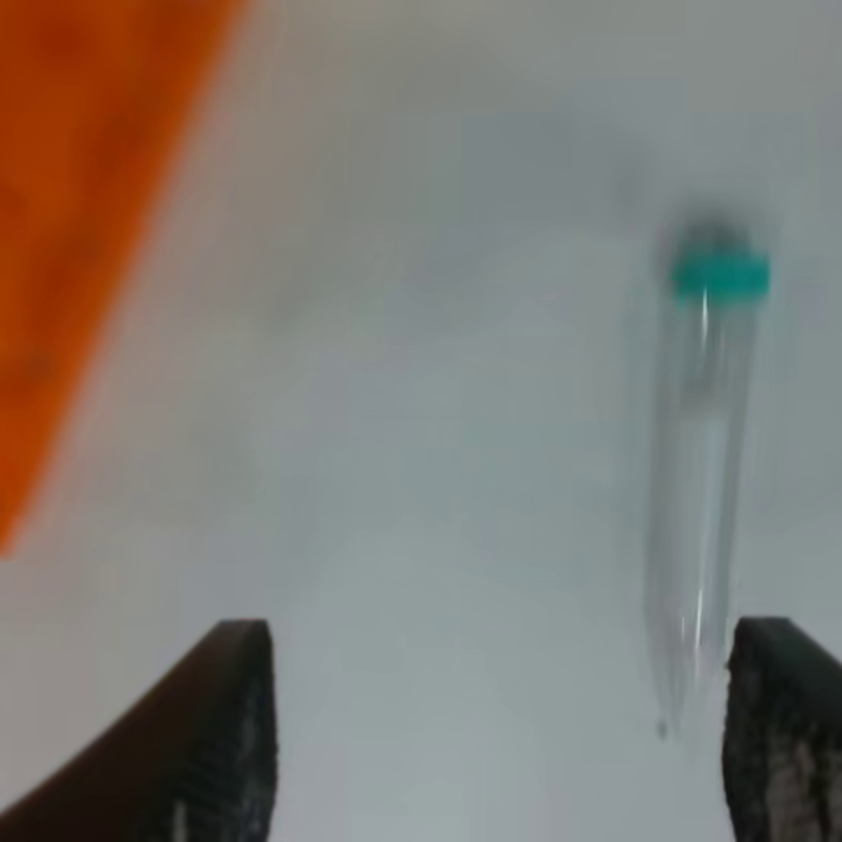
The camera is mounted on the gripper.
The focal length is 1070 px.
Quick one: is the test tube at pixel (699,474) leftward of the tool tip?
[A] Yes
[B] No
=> B
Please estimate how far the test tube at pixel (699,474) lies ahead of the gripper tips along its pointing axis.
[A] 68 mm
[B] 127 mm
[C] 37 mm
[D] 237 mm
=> B
